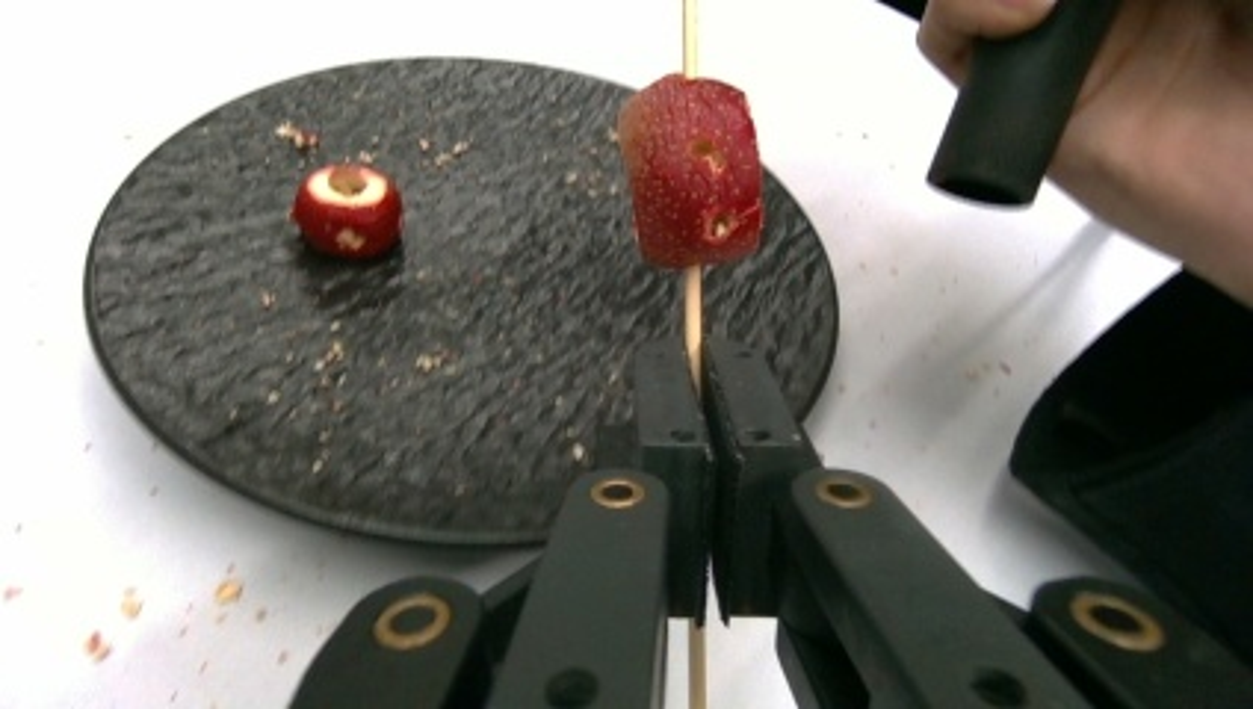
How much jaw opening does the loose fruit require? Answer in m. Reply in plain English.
The breadth of the loose fruit is about 0.030 m.
